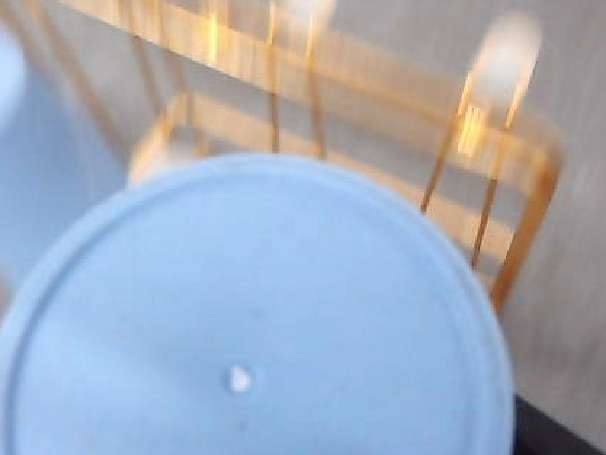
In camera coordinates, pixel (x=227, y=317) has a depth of 8.0 cm.
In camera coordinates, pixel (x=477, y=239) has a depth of 35.2 cm.
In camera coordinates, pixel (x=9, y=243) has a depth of 27.7 cm.
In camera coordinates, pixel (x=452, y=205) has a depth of 37.3 cm.
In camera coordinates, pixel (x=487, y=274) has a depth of 35.0 cm.
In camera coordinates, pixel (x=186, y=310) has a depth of 8.1 cm.
